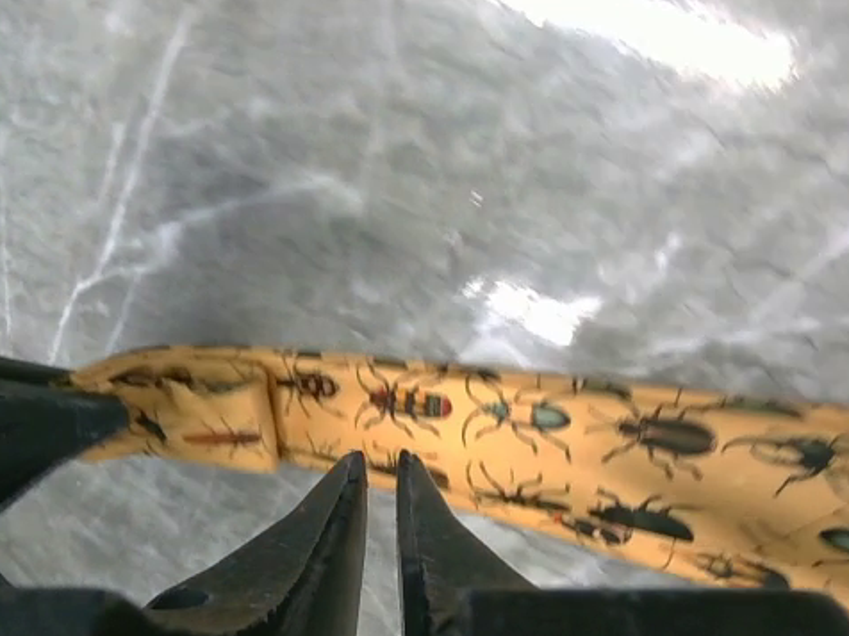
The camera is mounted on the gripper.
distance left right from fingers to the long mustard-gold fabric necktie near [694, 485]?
Something like 7.6 centimetres to the right.
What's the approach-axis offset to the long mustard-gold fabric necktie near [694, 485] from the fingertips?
Looks like 0.9 centimetres.
